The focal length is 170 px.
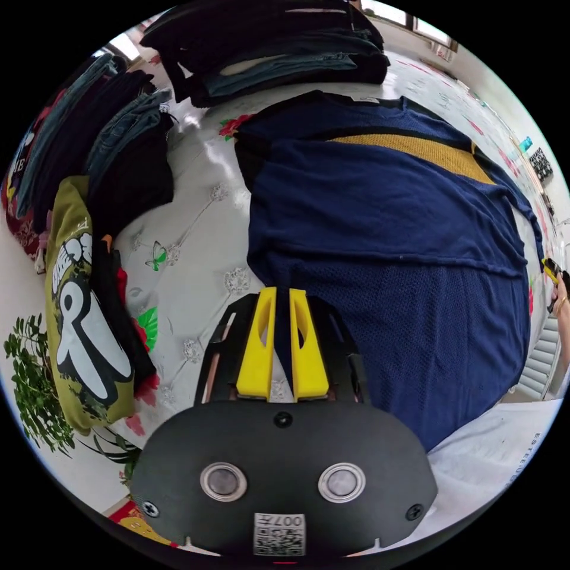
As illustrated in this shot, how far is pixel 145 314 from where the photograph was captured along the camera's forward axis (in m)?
0.19

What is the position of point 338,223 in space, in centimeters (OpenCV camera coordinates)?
(5.1, -6.3, 15.2)

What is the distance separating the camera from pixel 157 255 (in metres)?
0.19

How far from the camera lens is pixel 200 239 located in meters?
0.18

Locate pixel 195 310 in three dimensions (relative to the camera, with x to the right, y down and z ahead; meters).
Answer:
(-0.105, 0.026, 0.175)

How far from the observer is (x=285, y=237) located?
0.521ft

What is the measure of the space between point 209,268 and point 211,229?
47 millimetres

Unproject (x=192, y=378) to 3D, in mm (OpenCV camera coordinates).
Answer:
(-118, 113, 171)

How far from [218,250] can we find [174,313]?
0.317ft

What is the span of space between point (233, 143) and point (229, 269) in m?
0.19

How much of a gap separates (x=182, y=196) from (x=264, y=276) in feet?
0.56

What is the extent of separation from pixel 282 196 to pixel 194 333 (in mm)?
183

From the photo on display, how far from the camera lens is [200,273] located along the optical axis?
177 millimetres

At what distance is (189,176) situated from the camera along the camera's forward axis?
186mm

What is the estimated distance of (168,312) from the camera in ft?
0.59

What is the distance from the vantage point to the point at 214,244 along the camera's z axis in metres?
0.18

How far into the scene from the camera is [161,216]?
0.624 feet
